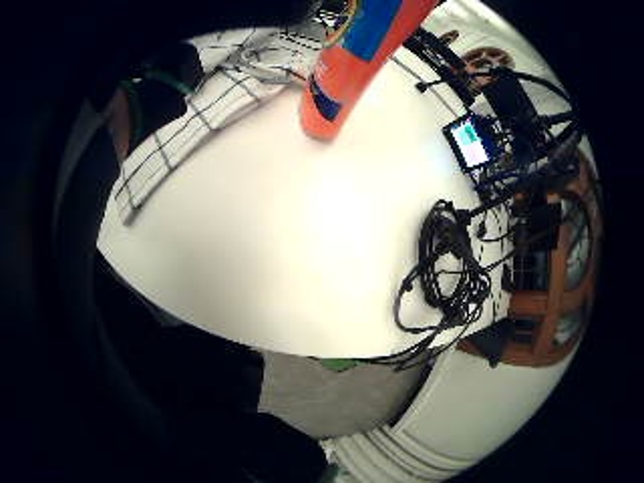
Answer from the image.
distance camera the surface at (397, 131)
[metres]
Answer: 0.223 m.
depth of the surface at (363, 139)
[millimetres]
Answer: 193 mm.
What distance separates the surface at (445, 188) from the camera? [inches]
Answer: 10.0 in.
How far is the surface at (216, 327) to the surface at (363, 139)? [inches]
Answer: 11.1 in.
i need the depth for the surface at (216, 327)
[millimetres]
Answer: 114 mm.
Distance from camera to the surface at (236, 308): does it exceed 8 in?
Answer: No.
